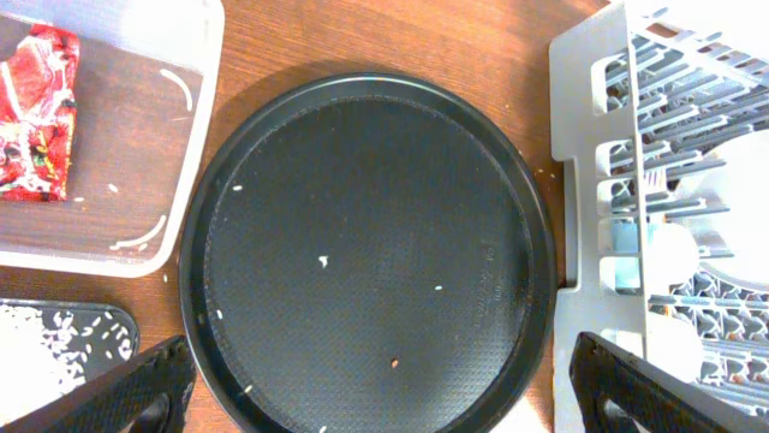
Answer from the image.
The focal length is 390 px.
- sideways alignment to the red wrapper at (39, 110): Left: 24.6 centimeters.
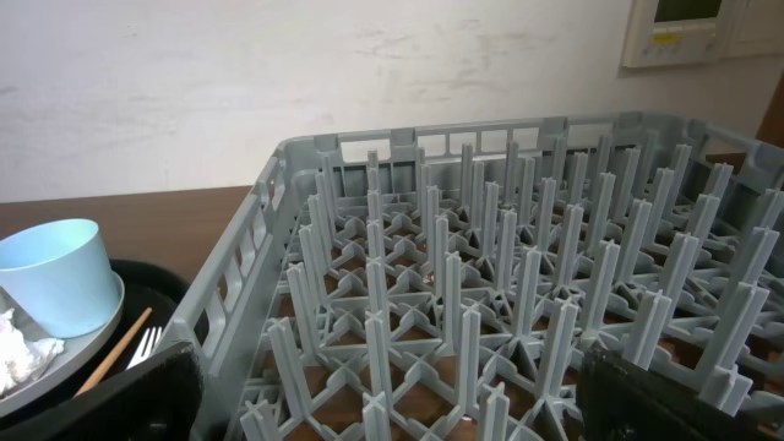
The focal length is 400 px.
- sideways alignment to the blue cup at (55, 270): Left: 25.7 centimeters.
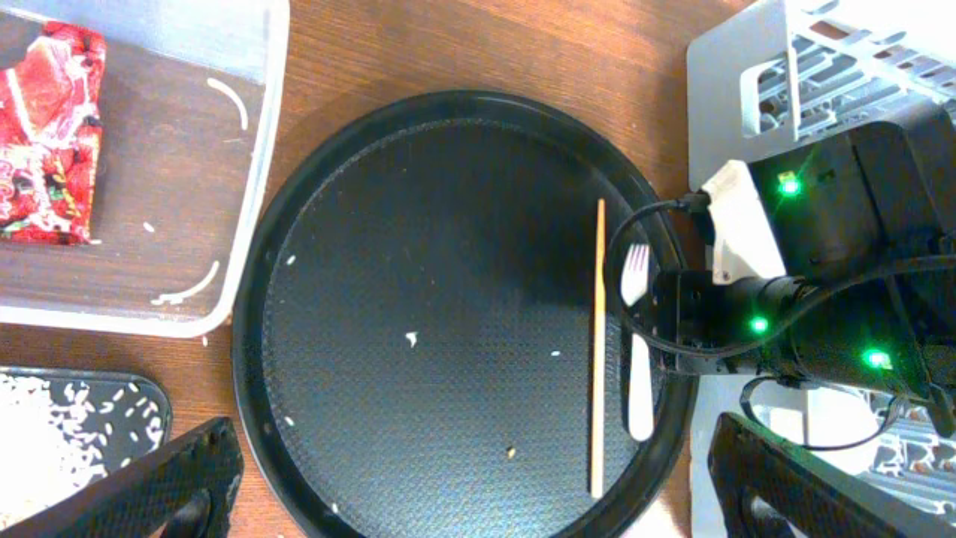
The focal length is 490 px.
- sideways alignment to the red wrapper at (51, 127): Left: 24.1 centimeters.
